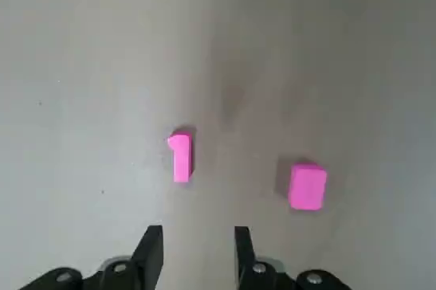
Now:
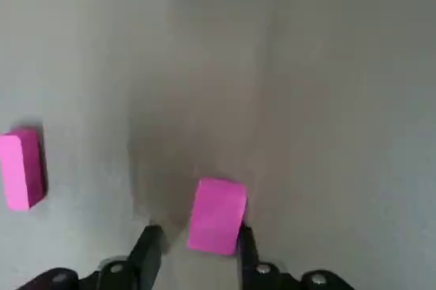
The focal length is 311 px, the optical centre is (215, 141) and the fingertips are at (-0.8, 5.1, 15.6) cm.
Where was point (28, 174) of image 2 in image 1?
[188, 159]
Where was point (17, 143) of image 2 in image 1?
[186, 140]
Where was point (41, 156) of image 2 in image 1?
[193, 148]
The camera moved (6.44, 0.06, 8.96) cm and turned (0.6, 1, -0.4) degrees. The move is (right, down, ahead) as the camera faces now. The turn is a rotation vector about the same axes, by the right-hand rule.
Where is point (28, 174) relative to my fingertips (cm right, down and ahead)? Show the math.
In image 1: (188, 159)
Lens distortion: small
Corrected for the turn = (188, 159) rotated by (-0.6, -1, 0.4) degrees = (182, 162)
Disparity in x = 182 − 28 = 154 px
Pixels from centre = 182 − 215 = -33 px
Depth = (focal length × move right − pixels from centre × move ahead) / disparity = (311 × 6.44 − (-33) × 8.96) / 154 = (2002.84 − (-295.68)) / 154 = 2298.52 / 154 = 14.9 cm
Right of the camera = (x − centre x) × depth / focal length = (28 − 215) × 14.9 / 311 = -9.0 cm
Down from the camera = (y − centre y) × depth / focal length = (174 − 141) × 14.9 / 311 = 1.6 cm
From the fingertips = (right, down, depth) − fingertips = (-9.0, 1.6, 14.9) − (-0.8, 5.1, 15.6) = (-8.2, -3.5, -0.7) cm
Between the fingers? no
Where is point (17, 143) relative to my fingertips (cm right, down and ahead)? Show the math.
In image 1: (186, 140)
Lens distortion: small
Corrected for the turn = (186, 140) rotated by (-0.6, -1, 0.4) degrees = (181, 143)
Disparity in x = 181 − 17 = 164 px
Pixels from centre = 181 − 215 = -34 px
Depth = (focal length × move right − pixels from centre × move ahead) / disparity = (311 × 6.44 − (-34) × 8.96) / 164 = (2002.84 − (-304.64)) / 164 = 2307.48 / 164 = 14.1 cm
Right of the camera = (x − centre x) × depth / focal length = (17 − 215) × 14.1 / 311 = -9.0 cm
Down from the camera = (y − centre y) × depth / focal length = (143 − 141) × 14.1 / 311 = 0.1 cm
From the fingertips = (right, down, depth) − fingertips = (-9.0, 0.1, 14.1) − (-0.8, 5.1, 15.6) = (-8.2, -5.0, -1.5) cm
Between the fingers? no
